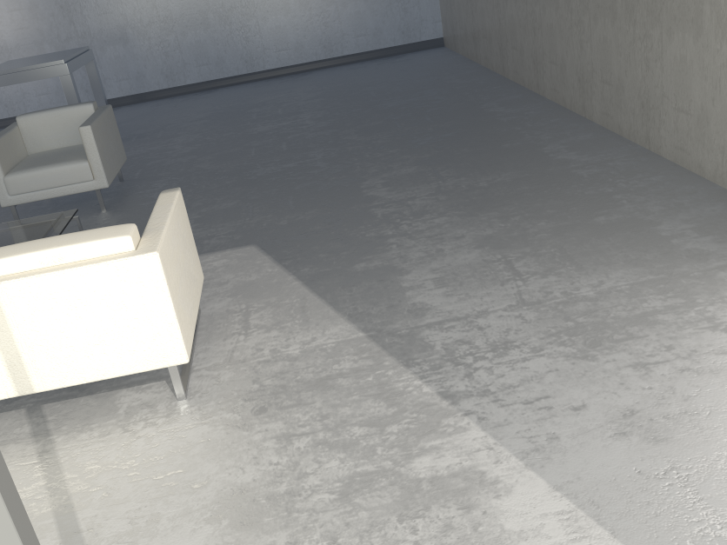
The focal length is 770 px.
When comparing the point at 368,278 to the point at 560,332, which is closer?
the point at 560,332

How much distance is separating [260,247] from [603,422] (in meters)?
2.33

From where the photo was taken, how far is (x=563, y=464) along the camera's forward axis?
7.16 ft

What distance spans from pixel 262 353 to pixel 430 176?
2.20 m

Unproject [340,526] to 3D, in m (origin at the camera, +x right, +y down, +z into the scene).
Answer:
(-0.06, 0.69, 2.09)

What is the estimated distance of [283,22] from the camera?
9.49m

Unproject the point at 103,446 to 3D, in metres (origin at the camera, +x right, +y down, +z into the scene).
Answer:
(-0.90, 0.60, 2.64)

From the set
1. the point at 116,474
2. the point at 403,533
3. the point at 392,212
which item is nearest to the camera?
the point at 403,533

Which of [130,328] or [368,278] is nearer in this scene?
[130,328]

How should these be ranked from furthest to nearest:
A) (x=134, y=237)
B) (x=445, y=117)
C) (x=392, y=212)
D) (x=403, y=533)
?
(x=445, y=117) > (x=392, y=212) > (x=134, y=237) > (x=403, y=533)

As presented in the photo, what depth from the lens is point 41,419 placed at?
2.87 metres

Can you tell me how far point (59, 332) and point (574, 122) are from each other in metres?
4.02

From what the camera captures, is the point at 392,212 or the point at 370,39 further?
the point at 370,39

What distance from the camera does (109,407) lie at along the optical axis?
2.87m

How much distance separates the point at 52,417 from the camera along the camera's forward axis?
287 cm

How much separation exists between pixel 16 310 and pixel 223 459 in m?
0.88

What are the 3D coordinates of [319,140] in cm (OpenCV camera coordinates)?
(-36, -107, 625)

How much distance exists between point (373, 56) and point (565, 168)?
18.7 ft

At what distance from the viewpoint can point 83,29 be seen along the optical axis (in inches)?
364

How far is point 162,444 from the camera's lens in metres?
2.59

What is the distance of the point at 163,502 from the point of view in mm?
2303

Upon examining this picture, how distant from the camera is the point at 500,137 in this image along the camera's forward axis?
5.45m

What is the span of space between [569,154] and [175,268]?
2.90 meters
